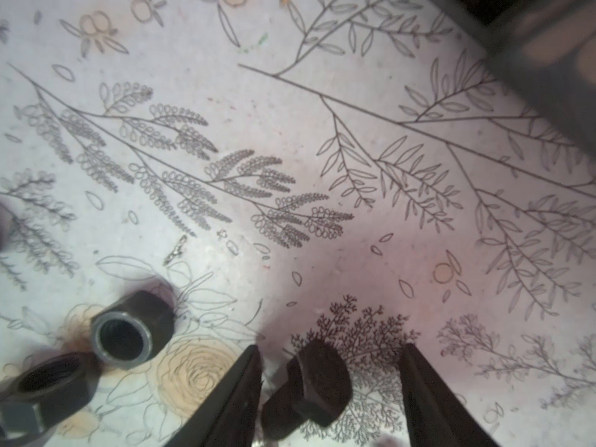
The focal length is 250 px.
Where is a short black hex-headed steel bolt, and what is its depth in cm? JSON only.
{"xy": [302, 397], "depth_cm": 8.5}
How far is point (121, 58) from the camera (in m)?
0.08
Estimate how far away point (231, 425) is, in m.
0.07
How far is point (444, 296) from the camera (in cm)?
9.3
